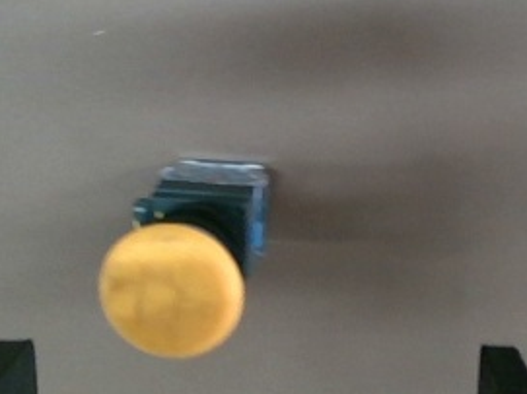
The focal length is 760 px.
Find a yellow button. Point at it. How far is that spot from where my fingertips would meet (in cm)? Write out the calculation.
Where the fingertips would meet: at (264, 365), depth ≈ 16.4 cm
Yellow button: at (168, 282), depth ≈ 19.9 cm
Ahead = object depth - fingertip depth = 19.9 - 16.4 = 3.5 cm
Right of the fingertips ≈ -2.8 cm
Down from the fingertips ≈ -0.9 cm
Distance = √(ahead² + right² + down²) = √(3.5² + (-2.8)² + (-0.9)²) = 4.6 cm
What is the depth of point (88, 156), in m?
0.277
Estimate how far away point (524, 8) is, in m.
0.260
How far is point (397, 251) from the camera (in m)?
0.278
